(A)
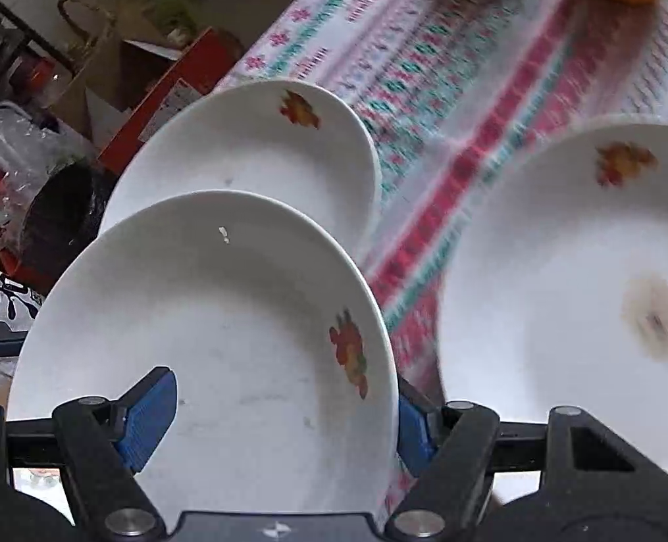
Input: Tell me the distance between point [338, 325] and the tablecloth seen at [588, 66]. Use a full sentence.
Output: The distance of point [338, 325] from the tablecloth seen at [588, 66] is about 0.216 metres.
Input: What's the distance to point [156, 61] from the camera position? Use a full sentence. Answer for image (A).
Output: The camera is separated from point [156, 61] by 0.972 metres.
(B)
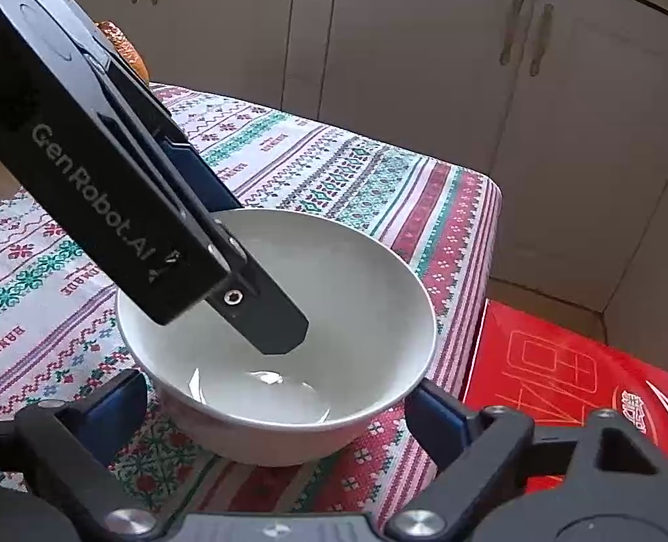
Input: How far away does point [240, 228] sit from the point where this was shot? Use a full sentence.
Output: Point [240, 228] appears at a camera distance of 0.182 metres.
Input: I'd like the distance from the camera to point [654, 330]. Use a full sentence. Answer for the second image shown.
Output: The range from the camera to point [654, 330] is 0.741 metres.
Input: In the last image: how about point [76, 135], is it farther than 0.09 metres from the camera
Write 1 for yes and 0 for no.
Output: 0
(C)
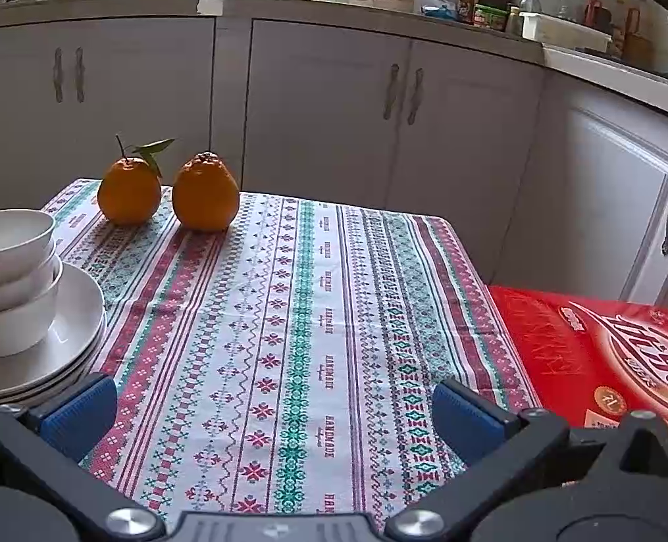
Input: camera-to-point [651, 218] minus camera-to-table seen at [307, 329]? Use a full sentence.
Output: How much farther point [651, 218] is than the table seen at [307, 329] from the camera: 0.312 metres.
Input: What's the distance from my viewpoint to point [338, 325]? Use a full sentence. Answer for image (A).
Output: From where the picture was taken, point [338, 325] is about 0.146 metres away.
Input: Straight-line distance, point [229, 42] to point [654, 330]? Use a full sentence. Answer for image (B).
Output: The distance of point [229, 42] from point [654, 330] is about 1.019 metres.
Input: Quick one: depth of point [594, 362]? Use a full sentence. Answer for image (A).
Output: The picture puts point [594, 362] at a depth of 0.188 metres.
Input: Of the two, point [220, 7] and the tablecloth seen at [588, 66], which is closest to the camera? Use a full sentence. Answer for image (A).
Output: Between the tablecloth seen at [588, 66] and point [220, 7], the nearer to the camera turns out to be the tablecloth seen at [588, 66].
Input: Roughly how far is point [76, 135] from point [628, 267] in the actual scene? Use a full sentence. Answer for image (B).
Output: Point [76, 135] and point [628, 267] sit about 1.112 metres from each other.
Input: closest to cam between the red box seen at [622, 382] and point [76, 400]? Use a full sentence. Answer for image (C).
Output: Of the red box seen at [622, 382] and point [76, 400], the camera is closer to point [76, 400].
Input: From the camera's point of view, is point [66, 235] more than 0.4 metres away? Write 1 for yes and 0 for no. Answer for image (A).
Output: 1
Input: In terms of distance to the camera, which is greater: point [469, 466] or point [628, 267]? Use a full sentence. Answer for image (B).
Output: As for point [469, 466] and point [628, 267], the farther away is point [628, 267].
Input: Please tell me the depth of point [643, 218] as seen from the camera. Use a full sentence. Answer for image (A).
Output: The distance from the camera to point [643, 218] is 0.196 metres.
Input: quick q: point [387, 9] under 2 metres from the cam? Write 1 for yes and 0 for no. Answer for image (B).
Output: 1
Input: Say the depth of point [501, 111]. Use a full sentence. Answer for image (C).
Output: Point [501, 111] appears at a camera distance of 1.168 metres.
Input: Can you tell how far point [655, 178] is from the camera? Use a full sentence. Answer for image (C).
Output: The distance from the camera to point [655, 178] is 0.736 metres.
